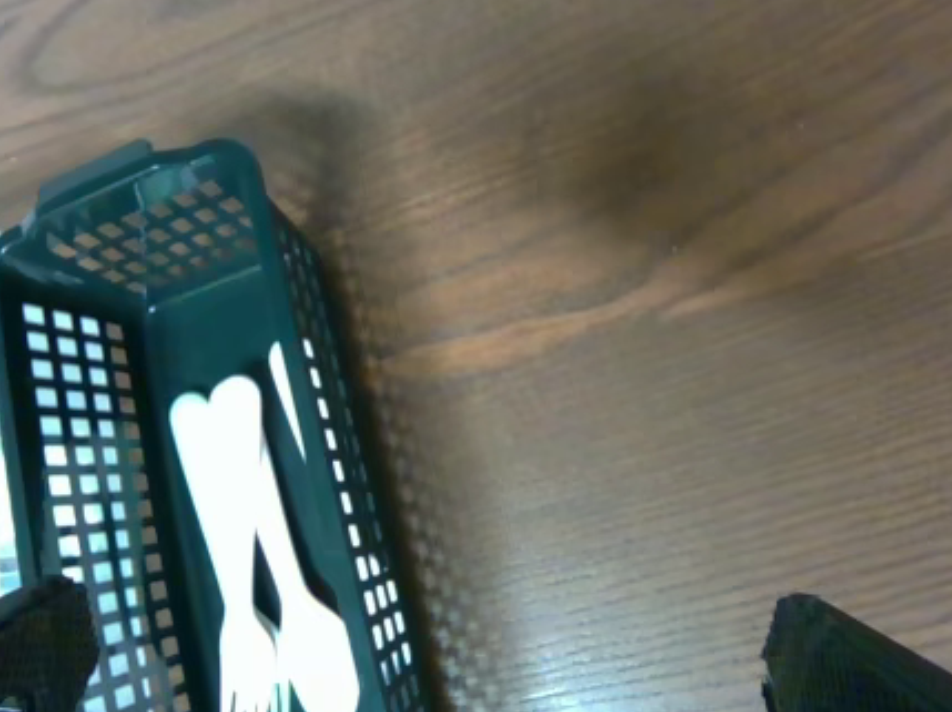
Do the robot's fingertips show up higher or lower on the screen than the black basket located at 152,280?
lower
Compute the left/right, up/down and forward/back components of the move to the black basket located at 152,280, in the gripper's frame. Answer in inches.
5.0 to the left / 1.0 down / 9.8 forward
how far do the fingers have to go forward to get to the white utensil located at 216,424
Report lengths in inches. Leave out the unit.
8.5
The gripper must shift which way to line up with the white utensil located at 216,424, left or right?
left
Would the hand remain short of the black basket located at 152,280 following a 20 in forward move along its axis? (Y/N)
N
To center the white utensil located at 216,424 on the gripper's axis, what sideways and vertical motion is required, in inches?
3.8 to the left / 3.3 down
